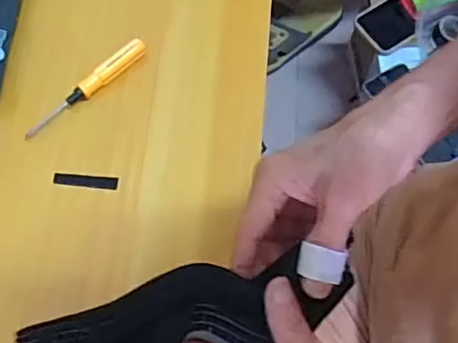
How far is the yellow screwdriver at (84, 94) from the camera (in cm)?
46.7
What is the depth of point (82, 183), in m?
0.441
